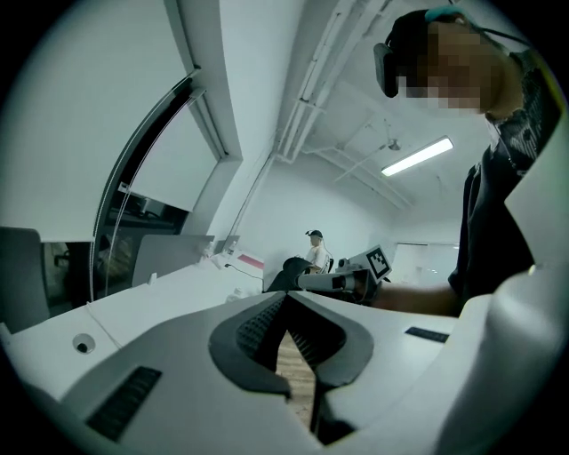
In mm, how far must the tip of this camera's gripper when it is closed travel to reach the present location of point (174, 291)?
702

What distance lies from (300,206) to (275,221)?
0.569 meters

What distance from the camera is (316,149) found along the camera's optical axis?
2.457 m

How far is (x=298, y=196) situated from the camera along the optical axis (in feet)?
8.447

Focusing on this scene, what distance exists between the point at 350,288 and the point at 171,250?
762mm

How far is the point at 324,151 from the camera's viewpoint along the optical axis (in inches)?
100.07

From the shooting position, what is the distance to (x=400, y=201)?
9.344ft

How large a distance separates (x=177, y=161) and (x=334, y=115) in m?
2.414

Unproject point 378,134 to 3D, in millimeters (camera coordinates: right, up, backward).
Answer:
(1596, 1593, -1735)

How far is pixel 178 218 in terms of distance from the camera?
0.986 m

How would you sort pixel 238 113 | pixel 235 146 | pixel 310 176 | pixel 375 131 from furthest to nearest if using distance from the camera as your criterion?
pixel 310 176
pixel 375 131
pixel 235 146
pixel 238 113

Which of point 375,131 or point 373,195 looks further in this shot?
point 373,195

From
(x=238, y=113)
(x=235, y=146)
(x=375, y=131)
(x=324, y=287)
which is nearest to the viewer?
(x=324, y=287)

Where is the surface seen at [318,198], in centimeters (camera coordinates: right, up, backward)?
(69.7, 59.9, -264.7)

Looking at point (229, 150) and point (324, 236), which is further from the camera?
point (324, 236)

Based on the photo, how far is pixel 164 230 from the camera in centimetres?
83.8

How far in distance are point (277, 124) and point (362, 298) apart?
7.523 ft

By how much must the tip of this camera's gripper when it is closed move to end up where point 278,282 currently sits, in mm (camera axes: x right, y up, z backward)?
(-49, -339, -823)

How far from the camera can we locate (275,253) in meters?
2.454

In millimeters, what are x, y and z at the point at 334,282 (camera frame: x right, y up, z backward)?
(83, -90, -207)

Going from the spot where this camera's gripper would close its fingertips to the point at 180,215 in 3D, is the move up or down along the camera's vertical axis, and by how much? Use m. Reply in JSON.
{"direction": "up", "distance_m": 0.162}

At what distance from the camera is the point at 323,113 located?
6.016 feet

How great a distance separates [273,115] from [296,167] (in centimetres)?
134.2

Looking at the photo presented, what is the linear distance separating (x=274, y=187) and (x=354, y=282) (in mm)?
2477

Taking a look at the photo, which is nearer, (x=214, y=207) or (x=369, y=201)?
(x=214, y=207)

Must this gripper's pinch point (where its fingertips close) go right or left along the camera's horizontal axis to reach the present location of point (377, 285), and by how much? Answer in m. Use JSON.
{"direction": "right", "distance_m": 0.153}

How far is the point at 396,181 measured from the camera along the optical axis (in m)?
2.434
